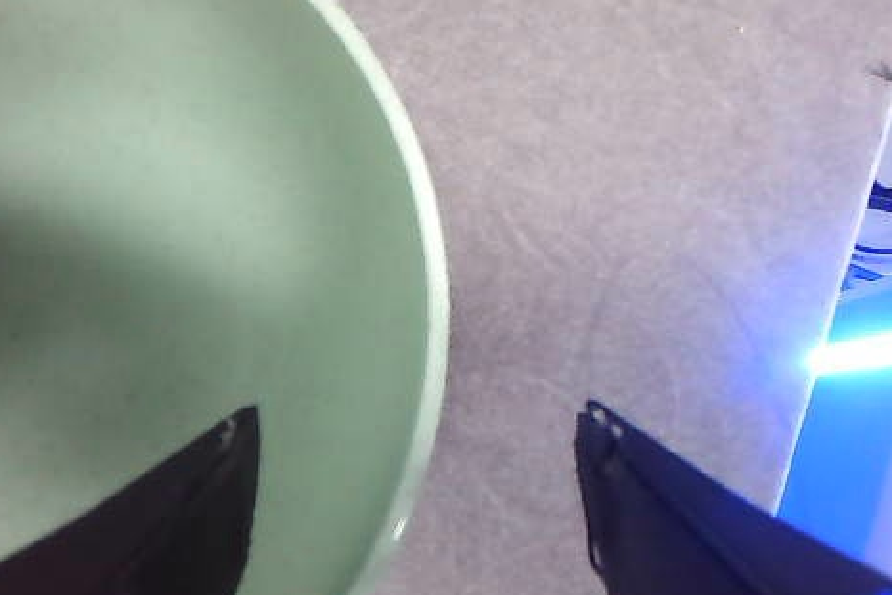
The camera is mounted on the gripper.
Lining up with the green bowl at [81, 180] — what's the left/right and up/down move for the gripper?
0.086 meters left and 0.013 meters up

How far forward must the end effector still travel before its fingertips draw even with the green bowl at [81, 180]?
0.099 meters

